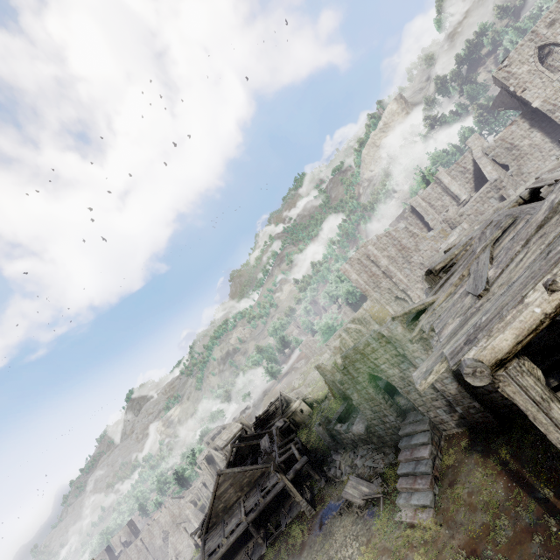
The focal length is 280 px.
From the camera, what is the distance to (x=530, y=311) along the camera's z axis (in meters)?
3.35

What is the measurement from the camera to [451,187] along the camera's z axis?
36094mm

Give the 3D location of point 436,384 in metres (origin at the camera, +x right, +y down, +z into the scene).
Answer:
(8.83, 5.91, 15.83)

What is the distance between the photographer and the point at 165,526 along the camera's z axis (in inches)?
2499

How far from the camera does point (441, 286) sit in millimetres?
6902

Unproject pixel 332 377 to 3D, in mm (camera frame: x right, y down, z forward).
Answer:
(5366, 10056, 28859)

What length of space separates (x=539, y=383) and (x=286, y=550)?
2580 cm

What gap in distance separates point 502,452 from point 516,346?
15.0 m

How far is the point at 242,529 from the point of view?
23438mm

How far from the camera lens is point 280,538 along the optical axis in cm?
2283

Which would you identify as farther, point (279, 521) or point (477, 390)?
point (279, 521)

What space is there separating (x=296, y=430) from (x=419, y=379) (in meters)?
47.4

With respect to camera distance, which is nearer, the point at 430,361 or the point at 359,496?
the point at 430,361

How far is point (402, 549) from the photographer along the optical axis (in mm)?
13836

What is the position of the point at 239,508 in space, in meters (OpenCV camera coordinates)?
(-3.65, 20.51, 25.09)

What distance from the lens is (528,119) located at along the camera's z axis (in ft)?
88.9

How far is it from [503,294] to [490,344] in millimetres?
836

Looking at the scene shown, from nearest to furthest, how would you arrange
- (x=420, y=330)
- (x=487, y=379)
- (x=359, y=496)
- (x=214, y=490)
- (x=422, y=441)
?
(x=487, y=379), (x=420, y=330), (x=422, y=441), (x=359, y=496), (x=214, y=490)

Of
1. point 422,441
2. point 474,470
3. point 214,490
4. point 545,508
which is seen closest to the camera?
point 545,508

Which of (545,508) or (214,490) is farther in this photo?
(214,490)

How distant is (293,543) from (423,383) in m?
24.4

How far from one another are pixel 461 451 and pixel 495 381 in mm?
16115

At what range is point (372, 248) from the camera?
36562mm
